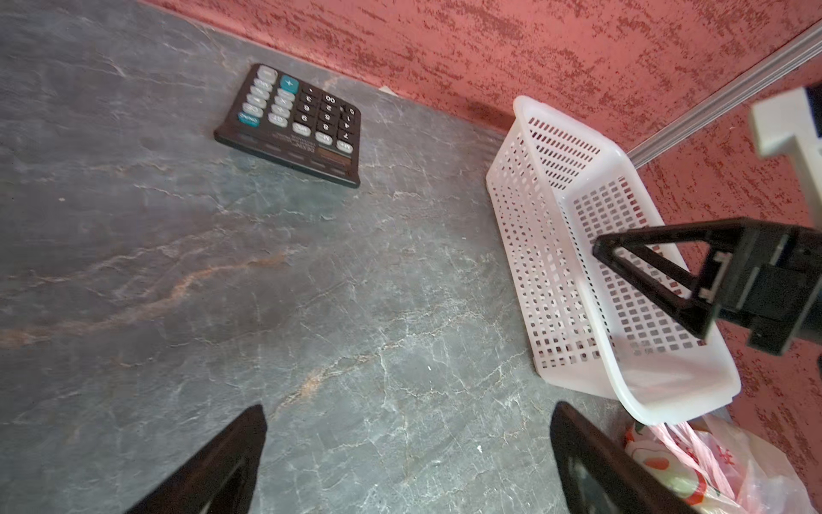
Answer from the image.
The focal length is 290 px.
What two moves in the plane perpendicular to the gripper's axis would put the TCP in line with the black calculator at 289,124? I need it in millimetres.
To center the black calculator at 289,124 on the tool axis, the gripper moves 111 mm to the left and 68 mm up.
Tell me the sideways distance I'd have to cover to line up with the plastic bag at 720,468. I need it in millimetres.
For the fingers to line up with the plastic bag at 720,468, the hand should shift 328 mm to the right.
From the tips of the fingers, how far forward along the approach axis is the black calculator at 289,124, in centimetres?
Along the gripper's pointing direction, the black calculator at 289,124 lies ahead of the fingertips by 24.4 cm.
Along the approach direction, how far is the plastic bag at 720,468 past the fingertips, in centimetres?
The remaining forward travel before the fingers are even with the plastic bag at 720,468 is 11.0 cm.
